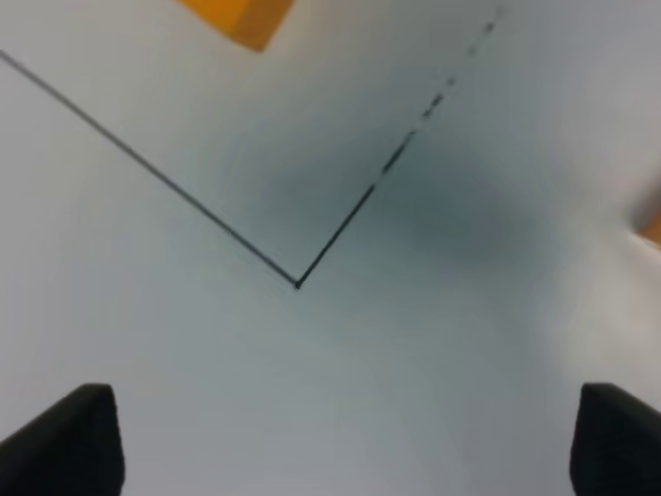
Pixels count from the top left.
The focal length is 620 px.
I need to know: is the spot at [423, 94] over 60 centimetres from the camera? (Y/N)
N.

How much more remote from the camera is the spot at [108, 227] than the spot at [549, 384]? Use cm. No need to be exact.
My estimate is 6 centimetres.

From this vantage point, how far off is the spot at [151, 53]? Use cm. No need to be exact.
Roughly 30 centimetres.

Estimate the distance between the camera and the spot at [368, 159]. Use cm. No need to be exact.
29 centimetres, roughly.

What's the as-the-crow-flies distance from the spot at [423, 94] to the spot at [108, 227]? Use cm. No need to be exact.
~17 centimetres

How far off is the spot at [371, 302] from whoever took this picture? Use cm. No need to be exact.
Somewhere near 29 centimetres.

